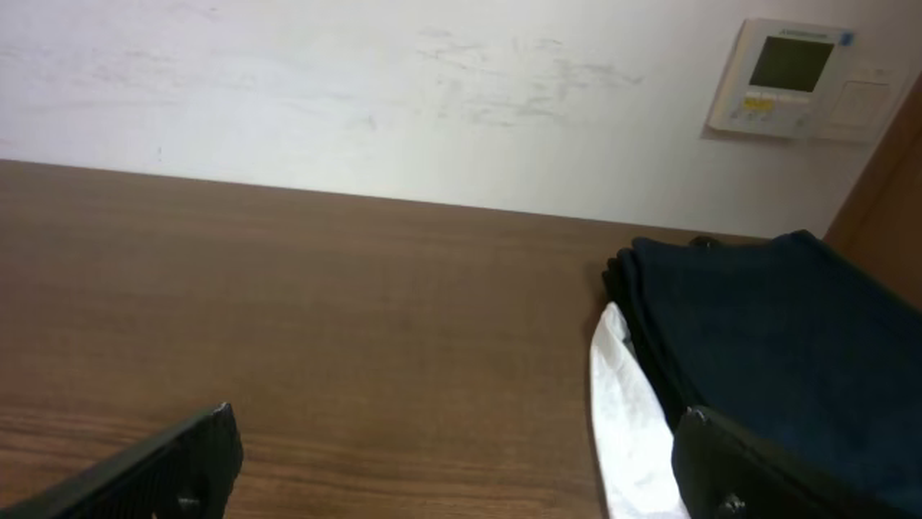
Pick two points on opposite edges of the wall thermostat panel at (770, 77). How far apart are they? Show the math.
Actual span: about 14.2 cm
Edge pixels: (726, 72), (841, 86)
Span in the image = sqrt((841 - 726)^2 + (86 - 72)^2) = 116 px
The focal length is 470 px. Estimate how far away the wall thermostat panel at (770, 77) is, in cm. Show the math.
Depth = focal length * actual span / span in the image = 470 * 14.2 / 116 = 57.5 cm
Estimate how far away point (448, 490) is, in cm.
26.9
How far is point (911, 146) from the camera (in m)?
0.562
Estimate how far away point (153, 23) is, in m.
0.520
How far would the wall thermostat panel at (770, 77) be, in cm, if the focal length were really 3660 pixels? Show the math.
Depth = focal length * actual span / span in the image = 3660 * 14.2 / 116 = 448.0 cm
